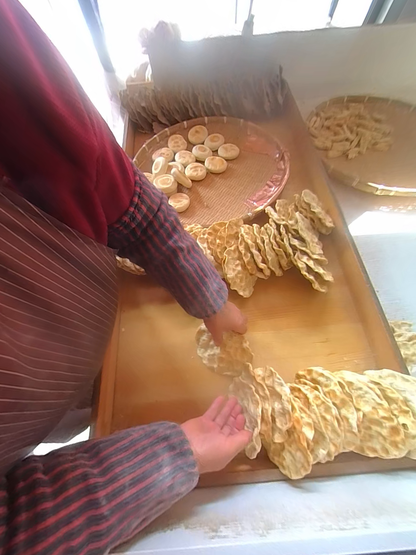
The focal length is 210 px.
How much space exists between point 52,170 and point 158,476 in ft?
1.153

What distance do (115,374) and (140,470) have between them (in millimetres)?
270

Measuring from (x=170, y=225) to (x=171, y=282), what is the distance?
9.9 centimetres

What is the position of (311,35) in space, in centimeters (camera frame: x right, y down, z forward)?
(38.2, -88.7, 78.5)

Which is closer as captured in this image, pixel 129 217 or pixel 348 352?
pixel 129 217

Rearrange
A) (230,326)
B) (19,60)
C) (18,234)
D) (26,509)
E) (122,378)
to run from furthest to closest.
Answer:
(122,378), (230,326), (26,509), (18,234), (19,60)

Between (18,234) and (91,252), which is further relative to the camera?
(91,252)

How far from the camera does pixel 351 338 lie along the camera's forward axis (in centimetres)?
51.6

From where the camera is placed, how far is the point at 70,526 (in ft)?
0.706

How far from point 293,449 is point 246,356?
17.0 centimetres

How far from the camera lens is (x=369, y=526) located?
0.255 metres

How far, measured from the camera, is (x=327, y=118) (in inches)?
34.38

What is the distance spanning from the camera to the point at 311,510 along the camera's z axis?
0.288 meters

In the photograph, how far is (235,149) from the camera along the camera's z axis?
2.449ft

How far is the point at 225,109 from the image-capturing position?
78.8cm

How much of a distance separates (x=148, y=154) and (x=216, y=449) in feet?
2.758

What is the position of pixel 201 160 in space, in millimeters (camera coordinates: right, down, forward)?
(-22, -403, 738)

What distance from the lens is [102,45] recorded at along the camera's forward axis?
0.684m

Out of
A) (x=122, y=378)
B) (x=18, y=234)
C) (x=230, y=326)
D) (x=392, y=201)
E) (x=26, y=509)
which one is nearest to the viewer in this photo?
(x=18, y=234)

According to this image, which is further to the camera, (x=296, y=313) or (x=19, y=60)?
(x=296, y=313)

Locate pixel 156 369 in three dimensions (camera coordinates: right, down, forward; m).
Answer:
(-0.122, 0.217, 0.505)

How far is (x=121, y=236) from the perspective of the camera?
1.109 ft

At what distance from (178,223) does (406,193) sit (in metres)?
0.753
